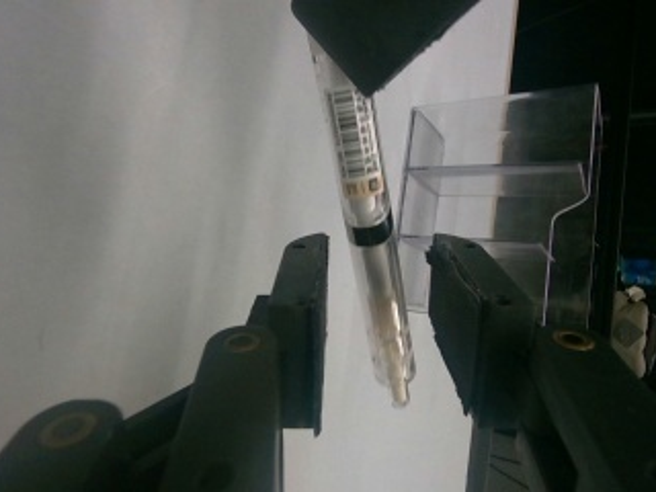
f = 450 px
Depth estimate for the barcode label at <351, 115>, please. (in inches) 3.1 in
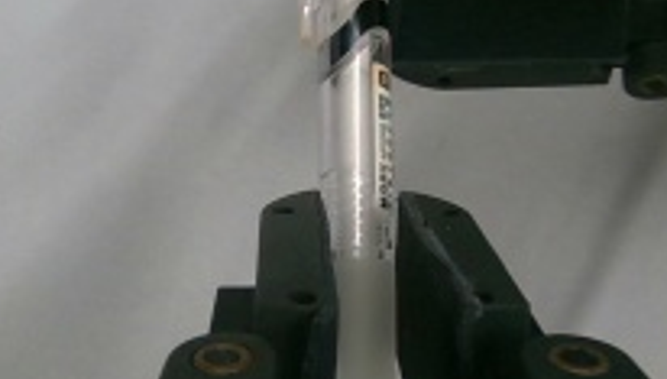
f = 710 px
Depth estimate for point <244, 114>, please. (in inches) 7.0 in
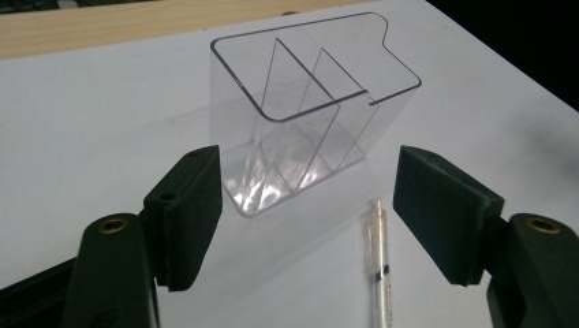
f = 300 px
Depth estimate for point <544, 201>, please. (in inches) 11.2 in
